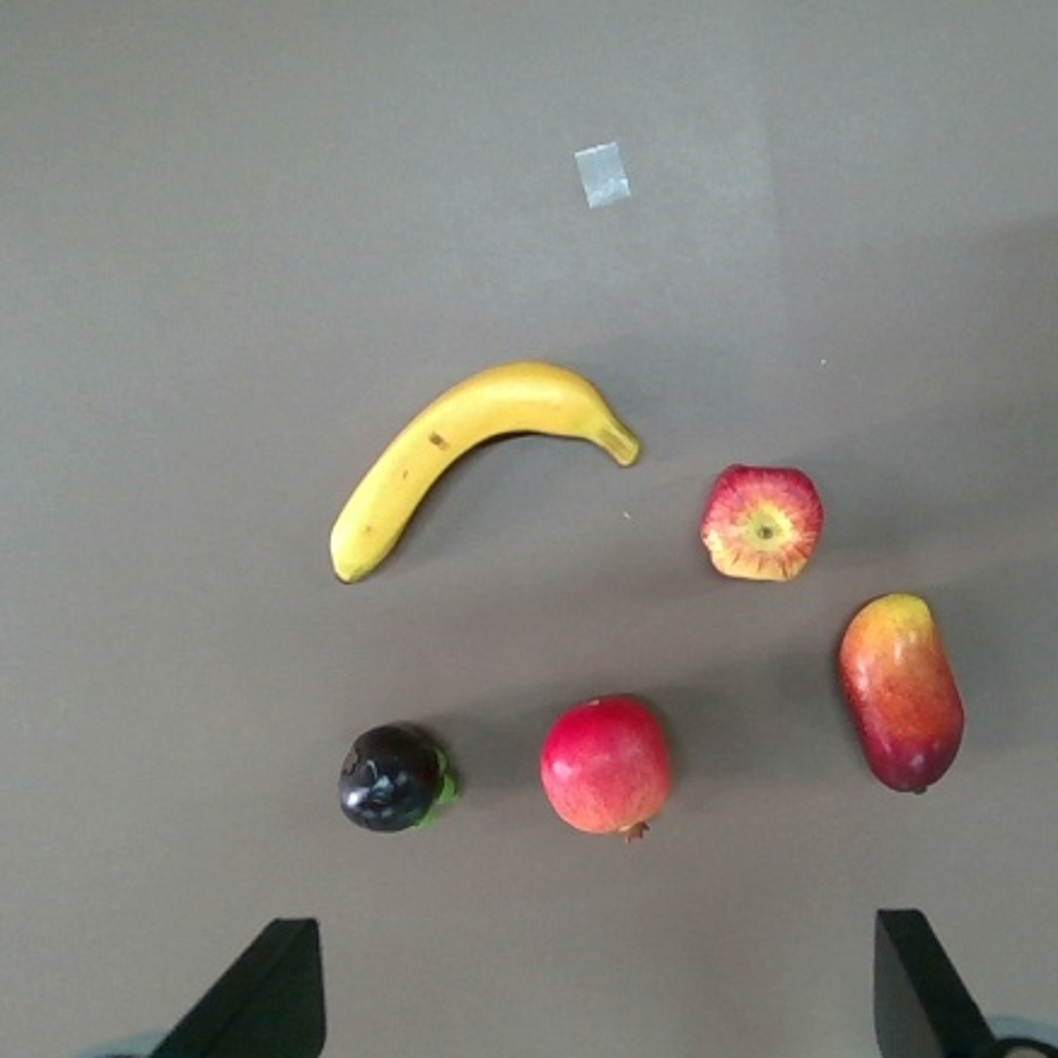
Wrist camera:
Sweeping your eyes across the image from right to left, which do you reach first, the apple located at (762, 522) or the banana located at (525, 394)? Answer: the apple
On a mirror-reversed display of this view, which side of the elongated red-yellow fruit located at (894, 672) would the banana located at (525, 394) show up on, right or left? Answer: right
Nudging the elongated red-yellow fruit located at (894, 672) so it sits nearer the image's vertical centre line means moving it which way, left or right? Answer: left
Turning the image 90 degrees clockwise, in which half would the apple located at (762, 522) land, bottom or top? Answer: bottom
Cutting away the image from the top down, is the banana located at (525, 394) gone before the elongated red-yellow fruit located at (894, 672)? Answer: yes
